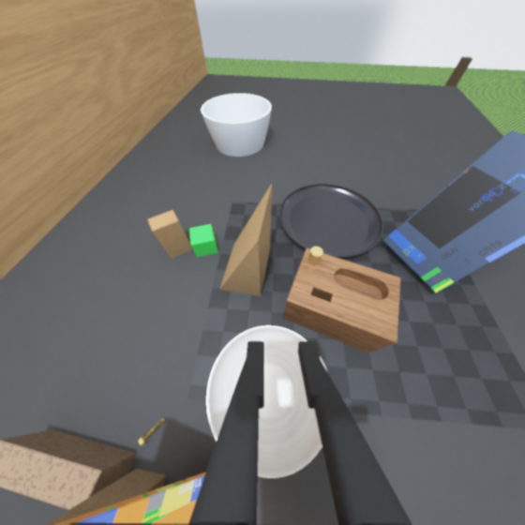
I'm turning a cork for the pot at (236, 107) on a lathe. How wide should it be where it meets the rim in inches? 6 inches
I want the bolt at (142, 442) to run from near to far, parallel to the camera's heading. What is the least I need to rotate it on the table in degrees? 46 degrees
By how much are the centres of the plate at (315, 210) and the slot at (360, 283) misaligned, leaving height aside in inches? 6 inches
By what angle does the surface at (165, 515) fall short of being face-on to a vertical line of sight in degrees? 65 degrees
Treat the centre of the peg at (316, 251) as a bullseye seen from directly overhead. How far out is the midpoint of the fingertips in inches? 5 inches
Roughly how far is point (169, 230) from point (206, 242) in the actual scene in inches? 2 inches
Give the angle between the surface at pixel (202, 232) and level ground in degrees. 0 degrees
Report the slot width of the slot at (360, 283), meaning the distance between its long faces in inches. 1 inch
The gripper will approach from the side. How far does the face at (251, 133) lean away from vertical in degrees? 12 degrees
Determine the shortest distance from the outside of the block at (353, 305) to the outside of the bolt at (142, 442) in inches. 7 inches
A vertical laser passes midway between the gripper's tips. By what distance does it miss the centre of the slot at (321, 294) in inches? 3 inches
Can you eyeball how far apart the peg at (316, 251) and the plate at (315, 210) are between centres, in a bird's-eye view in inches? 6 inches
